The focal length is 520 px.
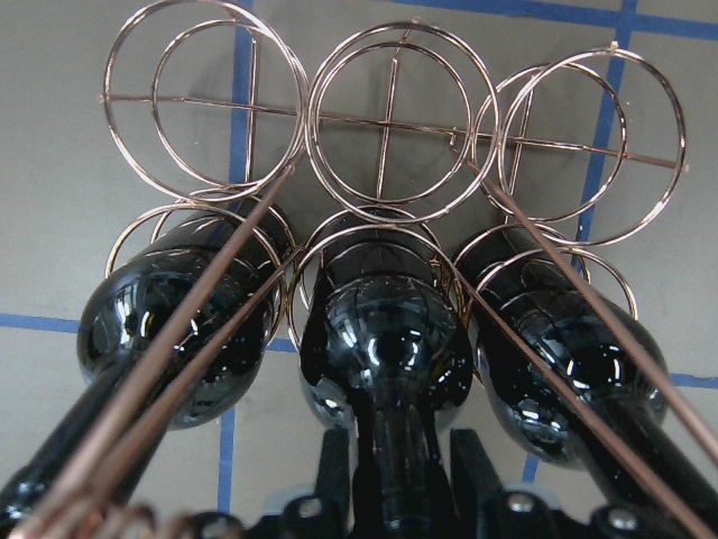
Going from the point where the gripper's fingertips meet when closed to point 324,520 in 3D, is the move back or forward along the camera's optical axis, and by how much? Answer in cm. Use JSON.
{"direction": "back", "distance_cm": 5.2}

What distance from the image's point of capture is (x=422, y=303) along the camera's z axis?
0.198 meters

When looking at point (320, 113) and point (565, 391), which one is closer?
point (565, 391)

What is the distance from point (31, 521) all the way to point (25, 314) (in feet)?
1.017

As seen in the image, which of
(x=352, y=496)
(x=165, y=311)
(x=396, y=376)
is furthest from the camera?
(x=165, y=311)

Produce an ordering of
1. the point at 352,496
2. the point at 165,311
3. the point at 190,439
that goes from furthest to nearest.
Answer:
the point at 190,439, the point at 165,311, the point at 352,496

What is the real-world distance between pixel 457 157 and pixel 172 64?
190 mm

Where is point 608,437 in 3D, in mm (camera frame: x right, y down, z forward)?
(81, 55, 171)

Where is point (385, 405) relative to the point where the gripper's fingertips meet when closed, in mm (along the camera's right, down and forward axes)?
(-4, -16, 1)

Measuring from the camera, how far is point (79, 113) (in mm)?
334

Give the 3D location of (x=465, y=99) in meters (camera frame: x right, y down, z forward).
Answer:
(0.066, -0.108, 0.330)

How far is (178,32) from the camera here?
321mm

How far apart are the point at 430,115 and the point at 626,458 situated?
239 mm

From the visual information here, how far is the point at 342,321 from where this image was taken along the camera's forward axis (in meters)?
0.193

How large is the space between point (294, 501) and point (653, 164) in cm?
33.0

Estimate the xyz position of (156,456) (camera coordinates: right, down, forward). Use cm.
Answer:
(-15.8, 14.4, 40.3)

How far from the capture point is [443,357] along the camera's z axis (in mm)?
188

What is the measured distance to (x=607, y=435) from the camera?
17.1cm

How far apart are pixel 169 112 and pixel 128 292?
17.3 centimetres

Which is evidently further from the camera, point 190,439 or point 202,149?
point 190,439

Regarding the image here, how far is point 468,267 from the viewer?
304mm

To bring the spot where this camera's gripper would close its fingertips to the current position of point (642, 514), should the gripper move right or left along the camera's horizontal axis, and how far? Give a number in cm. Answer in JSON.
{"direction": "right", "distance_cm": 4.4}

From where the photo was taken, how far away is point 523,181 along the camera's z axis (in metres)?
0.346

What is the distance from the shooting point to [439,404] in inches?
7.17

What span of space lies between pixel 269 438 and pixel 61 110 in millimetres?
270

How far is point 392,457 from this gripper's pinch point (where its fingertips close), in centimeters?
2.1

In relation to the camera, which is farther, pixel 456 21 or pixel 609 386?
pixel 456 21
